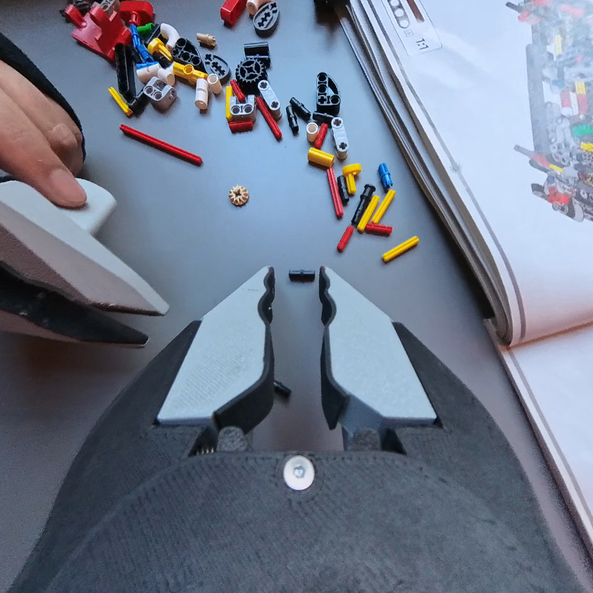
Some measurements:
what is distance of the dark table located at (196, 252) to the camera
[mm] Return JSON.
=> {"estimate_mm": 169}
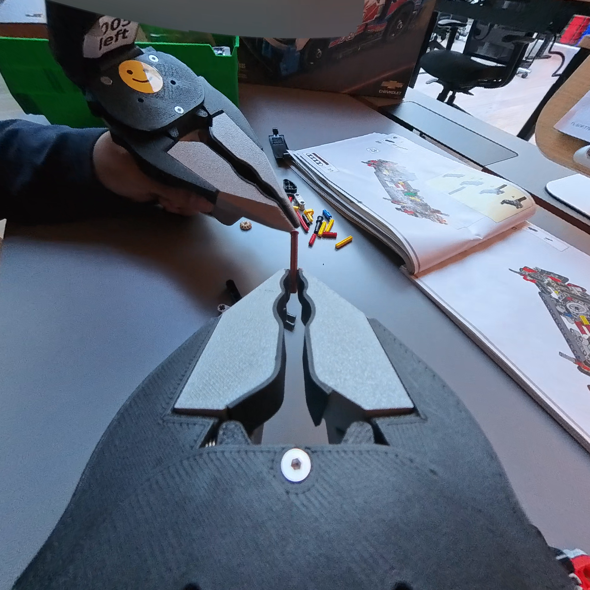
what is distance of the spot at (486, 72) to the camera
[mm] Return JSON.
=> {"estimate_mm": 1685}
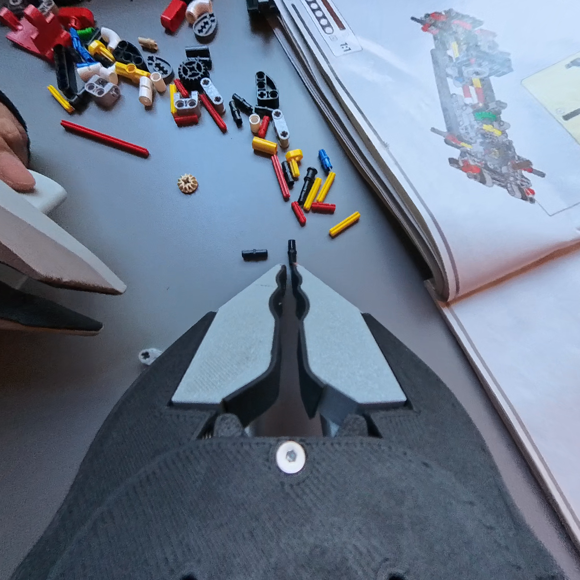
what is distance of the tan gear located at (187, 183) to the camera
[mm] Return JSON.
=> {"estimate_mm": 160}
